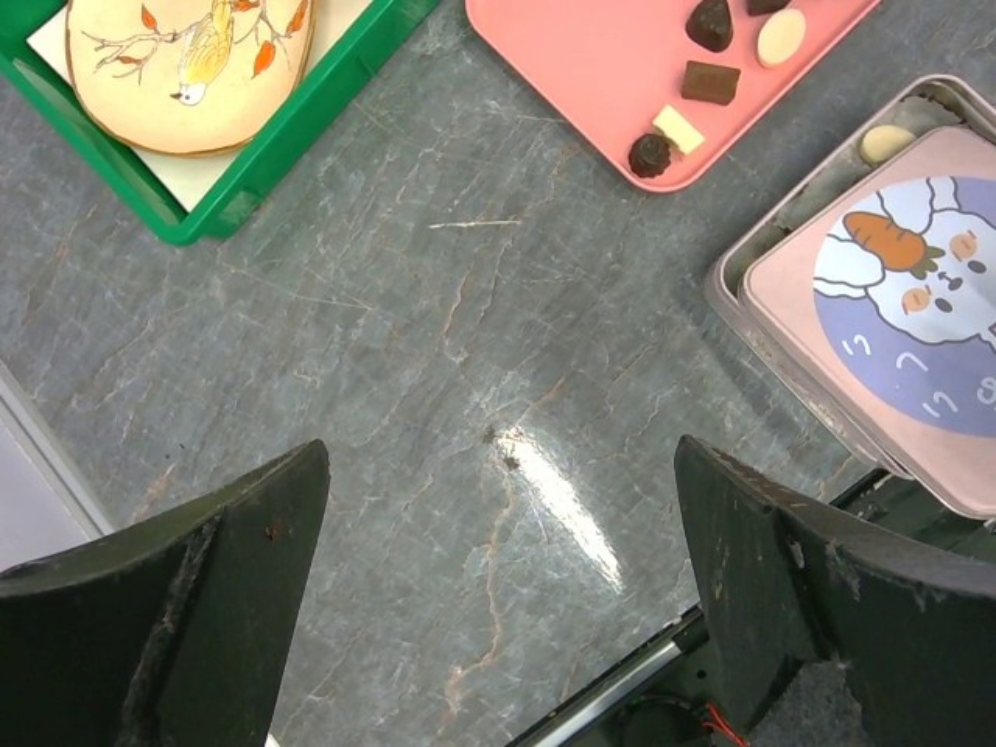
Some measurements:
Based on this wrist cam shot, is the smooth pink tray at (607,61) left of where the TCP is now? No.
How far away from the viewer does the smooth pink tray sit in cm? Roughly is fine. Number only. 43
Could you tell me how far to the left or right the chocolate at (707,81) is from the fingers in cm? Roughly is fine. right 14
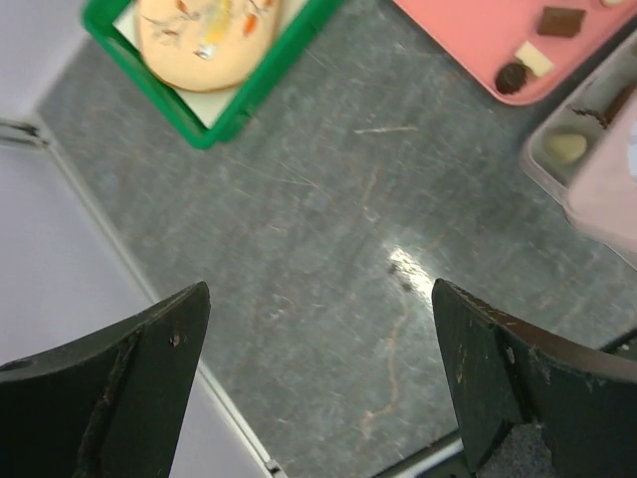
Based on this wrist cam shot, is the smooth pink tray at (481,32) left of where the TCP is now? No.
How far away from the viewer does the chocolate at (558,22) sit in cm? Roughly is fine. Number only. 36
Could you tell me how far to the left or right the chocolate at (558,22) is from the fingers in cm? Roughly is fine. right 22
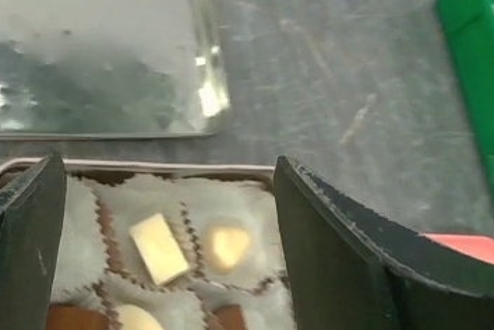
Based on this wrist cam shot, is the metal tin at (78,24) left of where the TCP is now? Yes.
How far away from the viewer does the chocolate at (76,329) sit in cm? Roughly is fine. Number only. 27
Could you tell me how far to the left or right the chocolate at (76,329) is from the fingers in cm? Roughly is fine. left 5
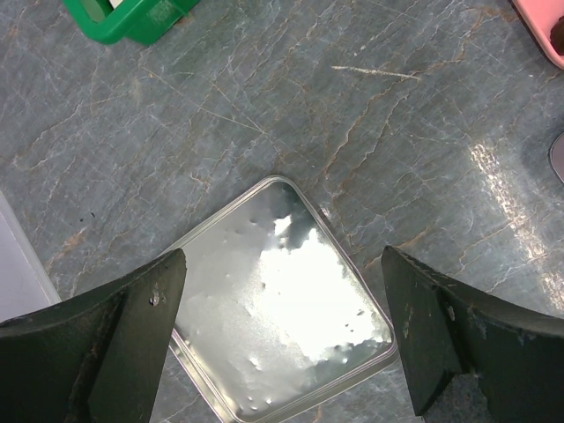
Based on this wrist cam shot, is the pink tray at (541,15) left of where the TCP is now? No.
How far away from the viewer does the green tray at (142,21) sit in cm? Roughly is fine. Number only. 26
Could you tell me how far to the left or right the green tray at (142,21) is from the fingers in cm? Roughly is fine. left 11
